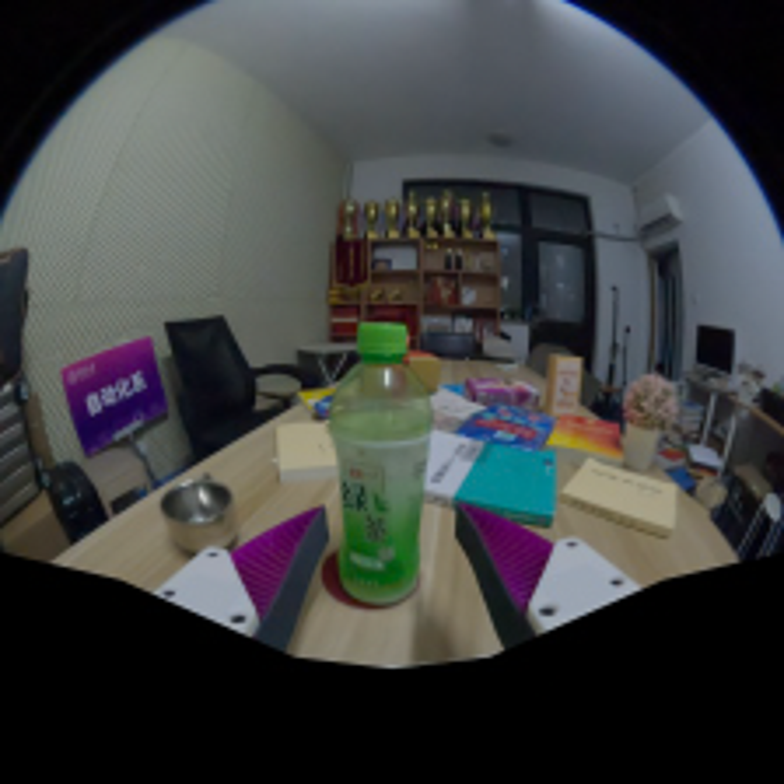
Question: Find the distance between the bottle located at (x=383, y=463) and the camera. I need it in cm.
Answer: 15.5 cm.

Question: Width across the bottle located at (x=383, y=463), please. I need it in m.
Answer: 0.048 m.

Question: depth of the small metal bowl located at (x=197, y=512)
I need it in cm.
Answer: 24.7 cm.

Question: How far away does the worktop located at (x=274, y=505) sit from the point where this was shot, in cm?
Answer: 32.6 cm.

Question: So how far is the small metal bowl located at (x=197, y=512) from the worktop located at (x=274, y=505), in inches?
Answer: 3.9 in.

